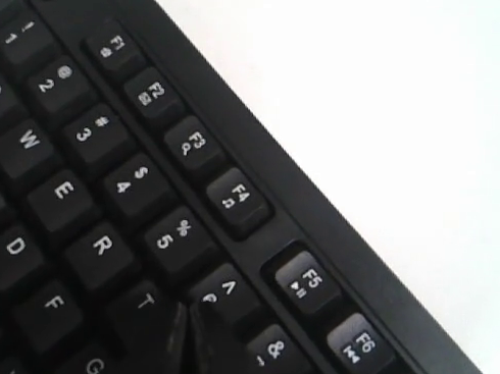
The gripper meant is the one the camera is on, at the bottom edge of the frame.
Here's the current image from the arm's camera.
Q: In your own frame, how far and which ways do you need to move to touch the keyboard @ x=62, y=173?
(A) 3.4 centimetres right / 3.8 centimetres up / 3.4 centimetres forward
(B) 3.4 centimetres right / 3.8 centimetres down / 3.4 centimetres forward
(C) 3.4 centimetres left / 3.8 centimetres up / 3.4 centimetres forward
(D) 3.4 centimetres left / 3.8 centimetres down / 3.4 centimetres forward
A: C
